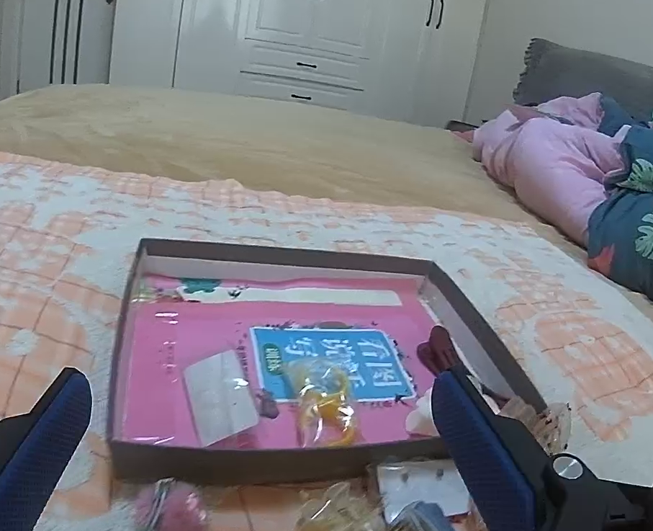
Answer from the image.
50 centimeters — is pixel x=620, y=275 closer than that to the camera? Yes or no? No.
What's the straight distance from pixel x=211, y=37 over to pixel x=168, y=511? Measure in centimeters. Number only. 261.0
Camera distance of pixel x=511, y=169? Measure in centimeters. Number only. 103.2
